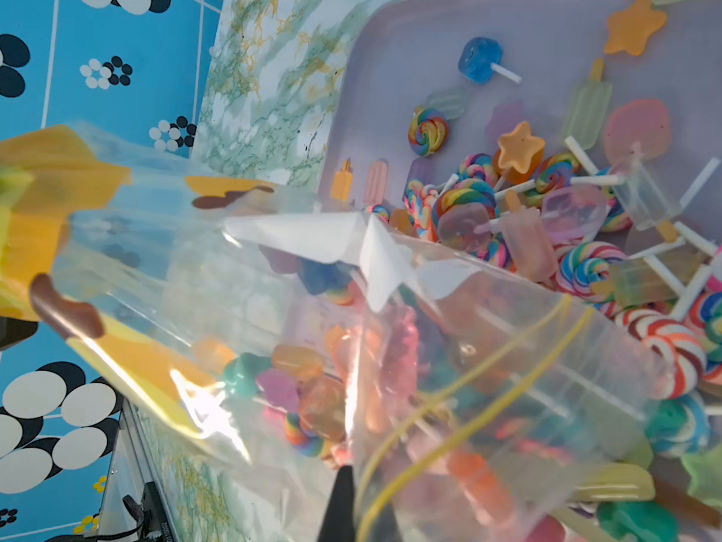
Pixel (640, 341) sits 12.9 cm from the camera.
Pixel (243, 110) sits 44.2 cm from the camera.
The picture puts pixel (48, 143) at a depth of 11.6 cm.
